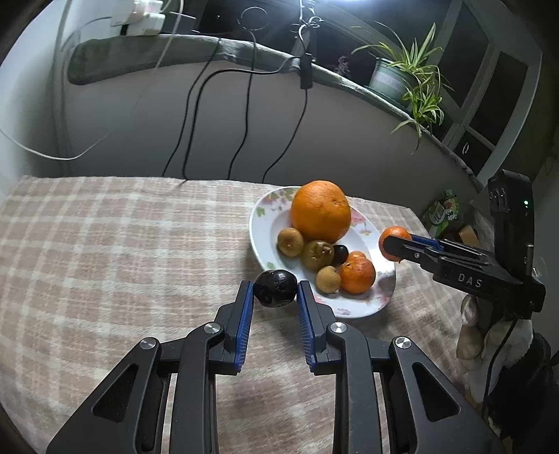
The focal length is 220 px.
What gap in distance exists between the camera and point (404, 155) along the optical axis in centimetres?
49.2

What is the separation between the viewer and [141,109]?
0.277 meters

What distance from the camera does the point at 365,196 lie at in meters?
0.581

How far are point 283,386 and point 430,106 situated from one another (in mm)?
478

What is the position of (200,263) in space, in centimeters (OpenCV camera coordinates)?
(-7.0, 2.9, 19.1)

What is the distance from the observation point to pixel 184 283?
0.172 metres

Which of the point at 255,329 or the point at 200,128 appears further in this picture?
the point at 200,128

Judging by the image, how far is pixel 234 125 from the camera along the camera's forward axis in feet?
1.167

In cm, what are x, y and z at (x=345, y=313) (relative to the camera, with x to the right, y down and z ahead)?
(5.9, 6.8, 16.5)

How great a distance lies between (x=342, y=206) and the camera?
0.220 m

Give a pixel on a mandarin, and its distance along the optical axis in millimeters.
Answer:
(357,274), 192 millimeters

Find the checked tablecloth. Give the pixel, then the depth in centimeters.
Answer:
(104,251), 15.7 centimeters

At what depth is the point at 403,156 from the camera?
496 millimetres

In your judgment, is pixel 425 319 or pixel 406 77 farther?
pixel 406 77

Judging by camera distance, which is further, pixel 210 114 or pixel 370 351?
pixel 210 114

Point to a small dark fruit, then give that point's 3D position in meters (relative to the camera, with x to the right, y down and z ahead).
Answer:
(275, 288), at (0.000, 0.030, 0.110)

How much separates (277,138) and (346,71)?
86.1cm

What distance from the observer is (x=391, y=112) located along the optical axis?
385mm

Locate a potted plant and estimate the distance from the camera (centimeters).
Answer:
(401, 77), 35.5 centimeters

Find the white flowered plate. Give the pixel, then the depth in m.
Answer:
(269,209), 0.233 m

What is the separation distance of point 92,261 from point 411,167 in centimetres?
73.4

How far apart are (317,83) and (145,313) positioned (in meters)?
0.425
